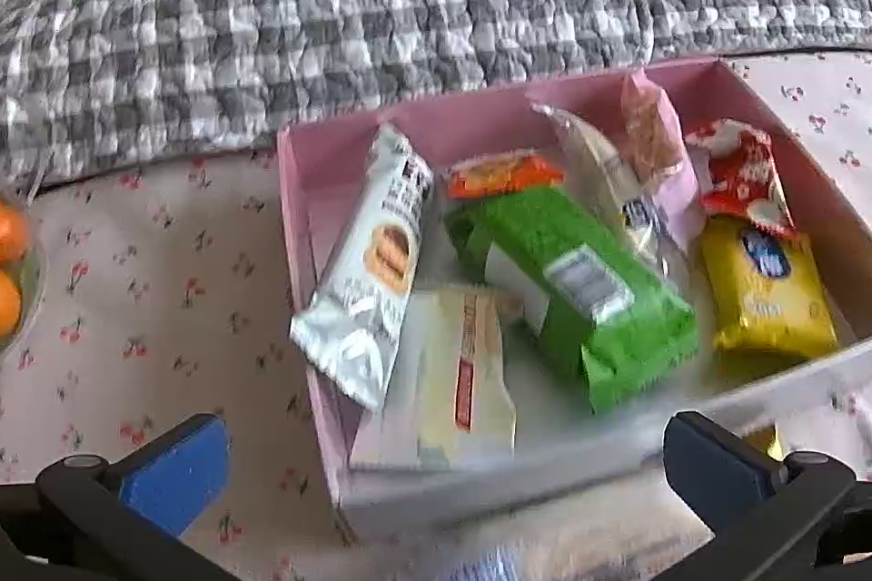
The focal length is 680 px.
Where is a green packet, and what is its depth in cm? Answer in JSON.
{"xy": [610, 326], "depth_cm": 24.2}
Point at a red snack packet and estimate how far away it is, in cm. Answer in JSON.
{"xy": [747, 187], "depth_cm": 28.9}
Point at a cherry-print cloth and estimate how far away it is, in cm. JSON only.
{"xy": [166, 310], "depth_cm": 31.3}
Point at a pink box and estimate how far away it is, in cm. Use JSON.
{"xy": [317, 166], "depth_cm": 34.2}
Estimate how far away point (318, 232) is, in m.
0.33
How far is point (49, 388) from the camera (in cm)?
28.8
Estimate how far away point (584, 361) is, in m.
0.24
